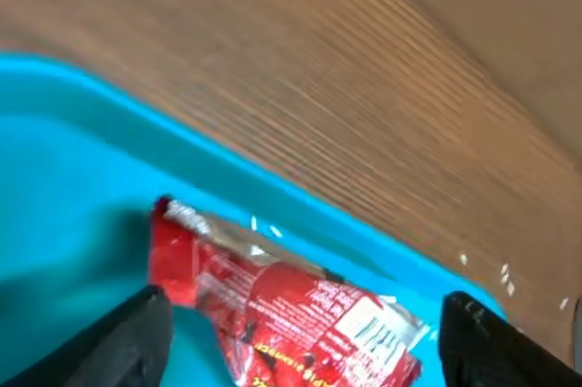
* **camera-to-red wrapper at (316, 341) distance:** 5 inches
